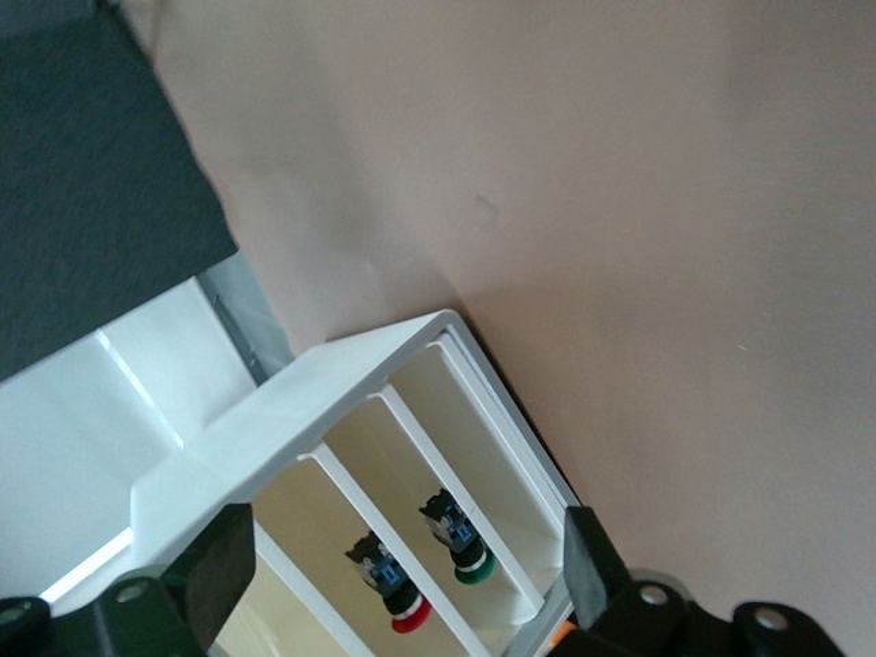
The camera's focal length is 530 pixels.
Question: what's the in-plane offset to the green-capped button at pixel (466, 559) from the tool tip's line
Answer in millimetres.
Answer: 30 mm right / 153 mm down

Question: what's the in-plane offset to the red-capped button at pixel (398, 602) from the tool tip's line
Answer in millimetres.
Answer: 25 mm left / 177 mm down

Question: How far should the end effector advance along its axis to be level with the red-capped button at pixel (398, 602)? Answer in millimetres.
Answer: 247 mm

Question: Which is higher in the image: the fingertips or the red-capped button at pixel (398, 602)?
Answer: the fingertips

